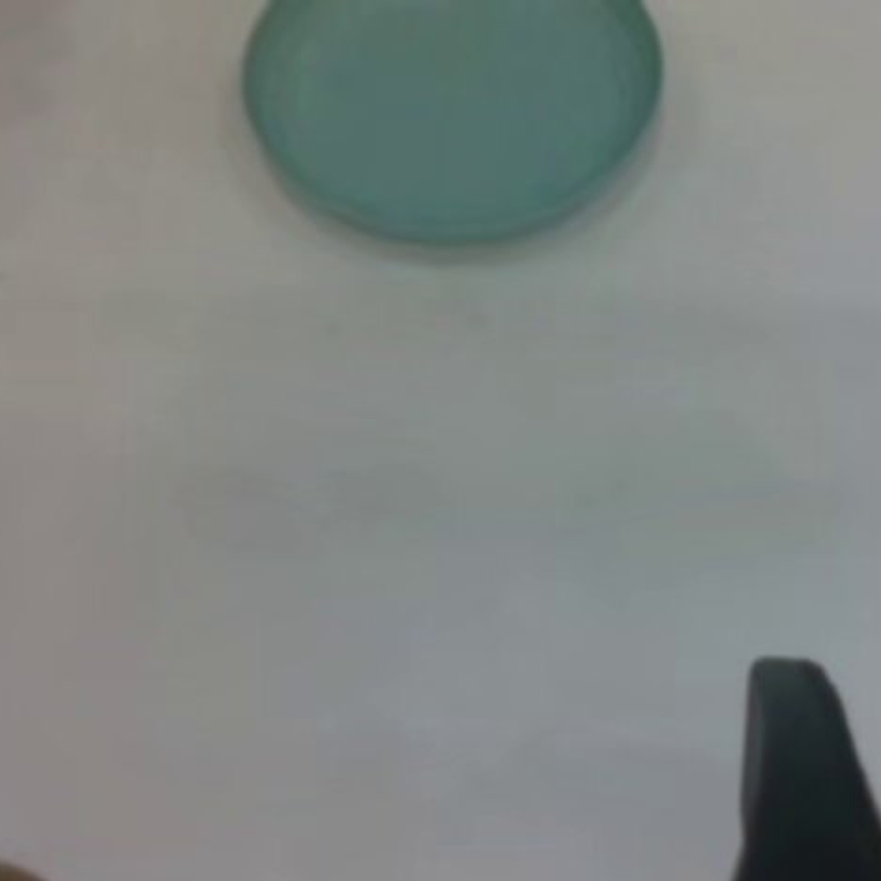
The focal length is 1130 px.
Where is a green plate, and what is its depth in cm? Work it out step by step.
Position in the image: (429, 120)
Edges: (251, 121), (649, 121)
Size in pixels = 649 − 251 = 398 px
Actual size ≈ 19.3 cm
Distance = focal length × actual size / size in pixels = 1130 × 19.3 / 398 = 54.8 cm
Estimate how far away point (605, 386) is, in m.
0.500
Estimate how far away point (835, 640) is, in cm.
44.8
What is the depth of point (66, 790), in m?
0.420
